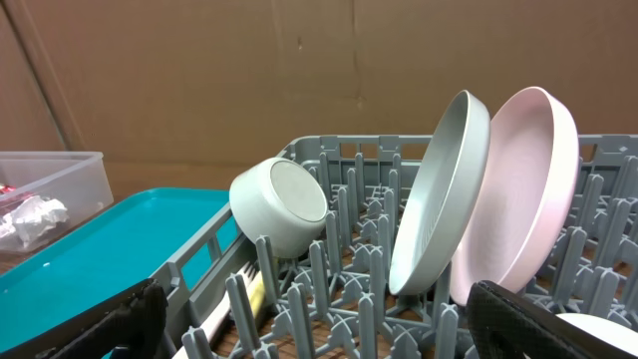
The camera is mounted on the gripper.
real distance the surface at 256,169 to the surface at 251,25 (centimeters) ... 37.6
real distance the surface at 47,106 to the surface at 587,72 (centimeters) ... 122.7
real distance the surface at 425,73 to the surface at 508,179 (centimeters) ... 30.3
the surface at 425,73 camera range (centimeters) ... 53.7
